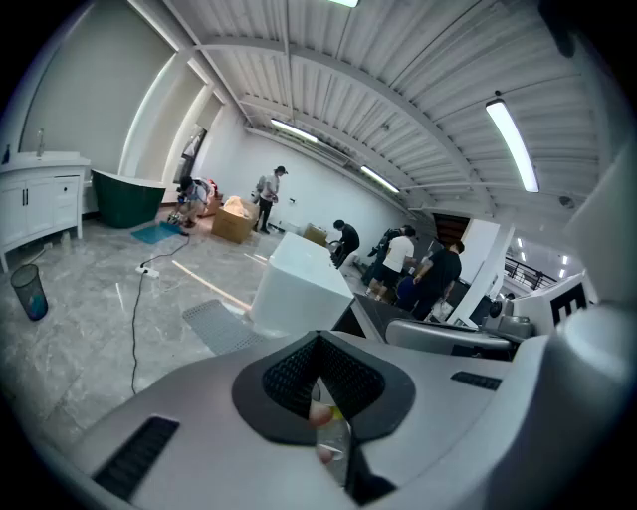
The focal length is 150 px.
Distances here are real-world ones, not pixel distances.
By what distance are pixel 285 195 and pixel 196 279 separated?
376.5 centimetres

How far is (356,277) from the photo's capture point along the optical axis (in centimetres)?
380.6

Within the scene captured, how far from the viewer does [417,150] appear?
203.8cm

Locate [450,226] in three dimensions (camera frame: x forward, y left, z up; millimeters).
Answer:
(3309, -3614, 841)

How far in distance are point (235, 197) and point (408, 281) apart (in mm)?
3649

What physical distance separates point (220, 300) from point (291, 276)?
0.72 metres

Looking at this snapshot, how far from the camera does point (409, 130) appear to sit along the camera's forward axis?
5.554 ft

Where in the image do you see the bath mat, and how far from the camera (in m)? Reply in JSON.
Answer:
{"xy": [221, 324], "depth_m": 0.964}

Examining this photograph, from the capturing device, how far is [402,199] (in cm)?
429.0

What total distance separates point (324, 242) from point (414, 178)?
2.82 m

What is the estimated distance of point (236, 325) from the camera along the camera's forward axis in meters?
1.04

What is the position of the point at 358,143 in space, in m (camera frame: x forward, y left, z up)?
(2.741, -0.870, 2.447)

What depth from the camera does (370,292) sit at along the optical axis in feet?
9.74

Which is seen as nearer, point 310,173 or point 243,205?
point 243,205

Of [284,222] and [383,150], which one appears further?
[284,222]

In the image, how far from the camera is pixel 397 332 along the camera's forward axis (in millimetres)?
109

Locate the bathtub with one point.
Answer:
(127, 201)

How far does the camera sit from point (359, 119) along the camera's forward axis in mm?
1998

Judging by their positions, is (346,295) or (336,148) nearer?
(346,295)
